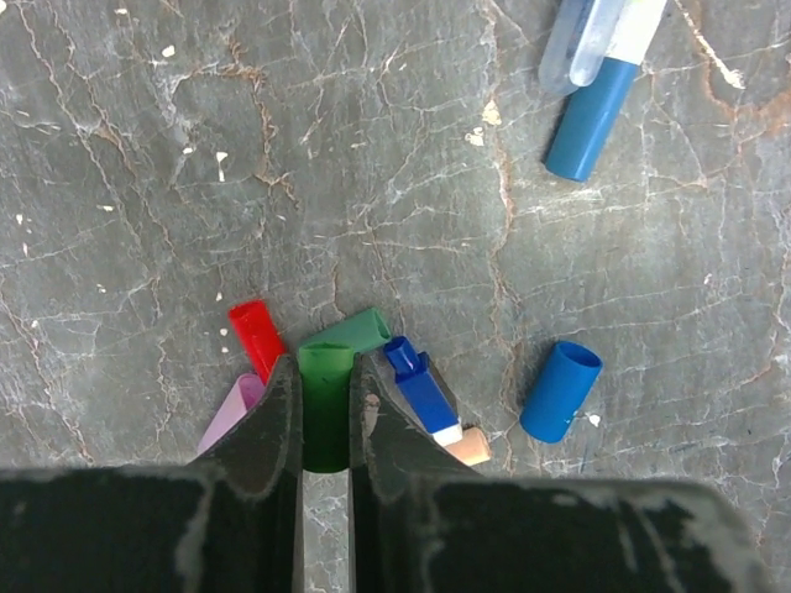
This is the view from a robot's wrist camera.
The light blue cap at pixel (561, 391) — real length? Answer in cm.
It measures roughly 3.4 cm.
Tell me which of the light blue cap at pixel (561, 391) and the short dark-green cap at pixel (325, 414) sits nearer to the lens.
The short dark-green cap, by the look of it.
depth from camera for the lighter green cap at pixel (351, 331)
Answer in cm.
I'd estimate 17.4 cm.
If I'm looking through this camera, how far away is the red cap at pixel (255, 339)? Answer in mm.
It's about 178 mm away.
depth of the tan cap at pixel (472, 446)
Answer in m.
The camera is 0.186 m from the tan cap at pixel (472, 446).
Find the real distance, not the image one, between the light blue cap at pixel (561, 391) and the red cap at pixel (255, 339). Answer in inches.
About 3.9 in.
